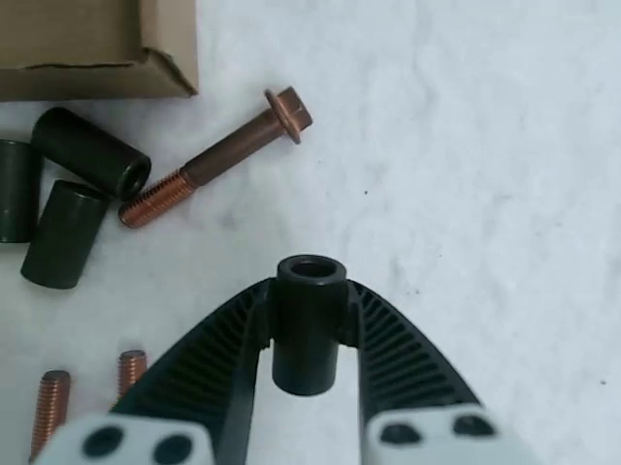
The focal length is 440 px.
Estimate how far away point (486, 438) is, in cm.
7.6
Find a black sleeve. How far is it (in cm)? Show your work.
Position in the image: (309, 334)
Edge pixels: (315, 255), (315, 395)
Size in pixels = 395 - 255 = 140 px
Real size: about 4.1 cm
Depth = focal length * real size / size in pixels = 440 * 4.1 / 140 = 12.9 cm
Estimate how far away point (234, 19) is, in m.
0.157
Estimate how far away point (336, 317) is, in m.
0.122
